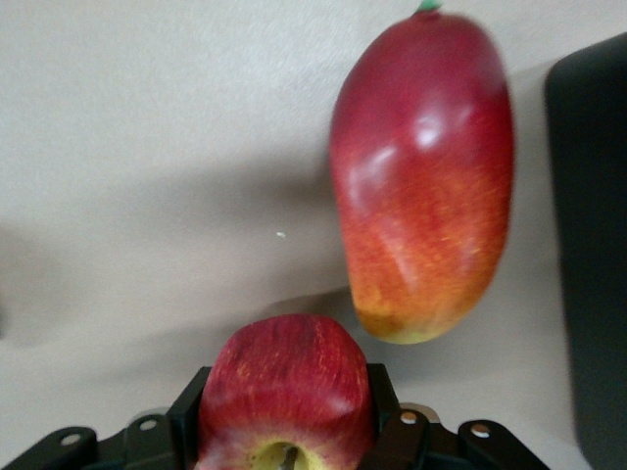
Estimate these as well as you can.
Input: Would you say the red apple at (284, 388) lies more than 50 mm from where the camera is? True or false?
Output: True.
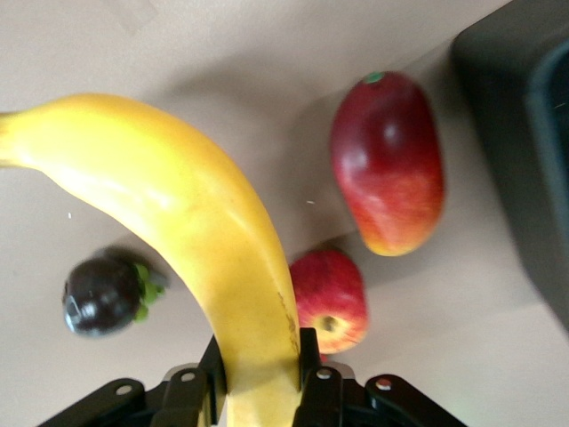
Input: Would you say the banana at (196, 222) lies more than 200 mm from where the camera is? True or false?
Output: False.
